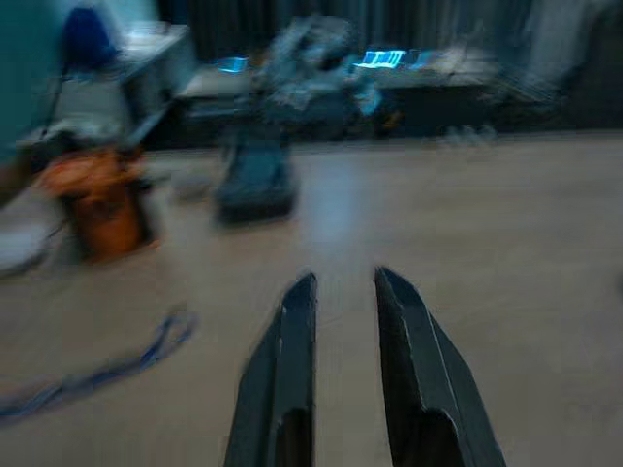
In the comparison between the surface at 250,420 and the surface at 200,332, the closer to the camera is the surface at 250,420.
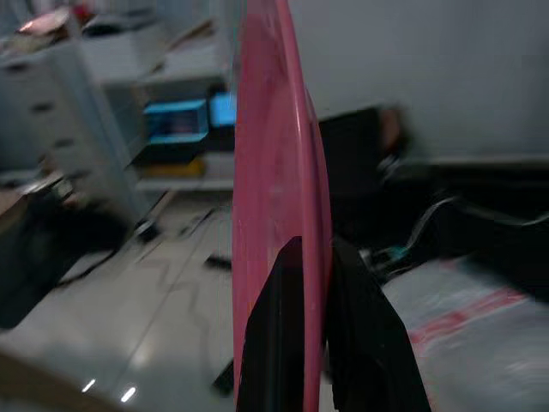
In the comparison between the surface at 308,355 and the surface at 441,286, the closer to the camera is the surface at 308,355.
